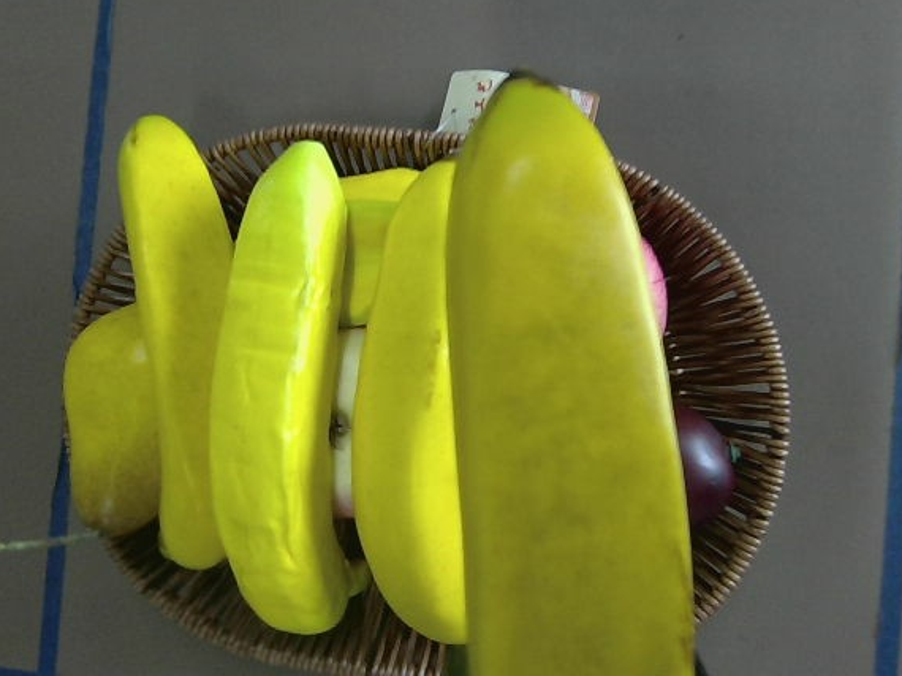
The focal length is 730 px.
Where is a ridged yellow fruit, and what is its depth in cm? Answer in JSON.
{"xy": [402, 431], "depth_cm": 23.7}
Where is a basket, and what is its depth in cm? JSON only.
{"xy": [722, 350], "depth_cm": 30.7}
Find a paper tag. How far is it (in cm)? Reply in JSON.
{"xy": [469, 89], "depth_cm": 34.8}
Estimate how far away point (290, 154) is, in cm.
26.6
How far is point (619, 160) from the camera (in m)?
0.344
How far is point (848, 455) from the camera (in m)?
0.327
